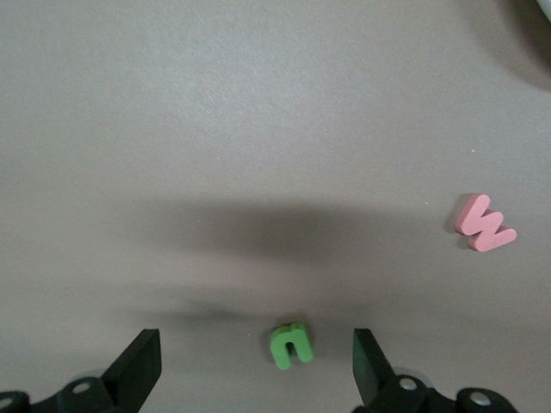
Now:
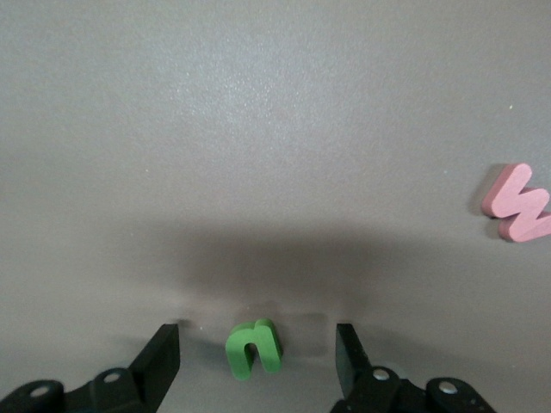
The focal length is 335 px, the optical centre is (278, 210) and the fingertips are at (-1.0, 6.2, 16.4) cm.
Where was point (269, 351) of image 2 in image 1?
[304, 348]
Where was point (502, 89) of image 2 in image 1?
[465, 136]
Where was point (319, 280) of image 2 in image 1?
[337, 290]
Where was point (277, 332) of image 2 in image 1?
[308, 333]
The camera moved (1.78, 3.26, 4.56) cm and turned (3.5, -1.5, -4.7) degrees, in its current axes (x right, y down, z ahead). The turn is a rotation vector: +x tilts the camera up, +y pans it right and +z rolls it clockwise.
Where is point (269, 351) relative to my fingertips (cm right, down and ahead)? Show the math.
Same point in image 1: (304, 348)
Lens distortion: small
With the camera's turn undone = (304, 348) rotated by (-3.5, 1.5, 4.7) degrees = (301, 375)
Shift in x = 301 - 269 = 32 px
Pixels from centre = 301 - 278 = 23 px
Depth = (focal length * move right - pixels from centre * move ahead) / shift = (335 * 1.78 - 23 * 4.56) / 32 = (596.3 - 104.88) / 32 = 491.42 / 32 = 15.4 cm
Right of the camera = (x - centre x) * depth / focal length = (269 - 278) * 15.4 / 335 = -0.4 cm
Down from the camera = (y - centre y) * depth / focal length = (351 - 210) * 15.4 / 335 = 6.5 cm
From the fingertips = (right, down, depth) - fingertips = (-0.4, 6.5, 15.4) - (-1.0, 6.2, 16.4) = (0.6, 0.3, -1.0) cm
Between the fingers? yes
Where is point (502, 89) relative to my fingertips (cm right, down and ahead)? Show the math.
Same point in image 1: (465, 136)
Lens distortion: small
With the camera's turn undone = (465, 136) rotated by (-3.5, 1.5, 4.7) degrees = (479, 172)
Shift in y = 172 - 89 = 83 px
Pixels from centre = 172 - 210 = -38 px
Depth = (focal length * move down - pixels from centre * move ahead) / shift = (335 * 3.26 - (-38) * 4.56) / 83 = (1092.1 - (-173.28)) / 83 = 1265.38 / 83 = 15.2 cm
Right of the camera = (x - centre x) * depth / focal length = (502 - 278) * 15.2 / 335 = 10.2 cm
Down from the camera = (y - centre y) * depth / focal length = (89 - 210) * 15.2 / 335 = -5.5 cm
From the fingertips = (right, down, depth) - fingertips = (10.2, -5.5, 15.2) - (-1.0, 6.2, 16.4) = (11.2, -11.7, -1.2) cm
Between the fingers? no
